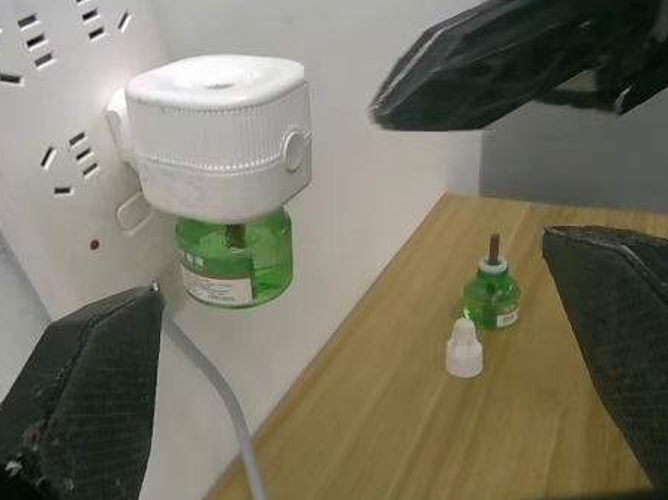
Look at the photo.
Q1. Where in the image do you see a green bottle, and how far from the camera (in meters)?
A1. (234,256), 0.208 m

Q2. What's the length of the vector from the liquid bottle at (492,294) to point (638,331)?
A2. 0.386 m

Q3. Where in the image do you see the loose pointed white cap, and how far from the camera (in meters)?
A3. (466,345), 0.420 m

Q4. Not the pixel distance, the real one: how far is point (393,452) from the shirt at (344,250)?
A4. I can't spot any shirt.

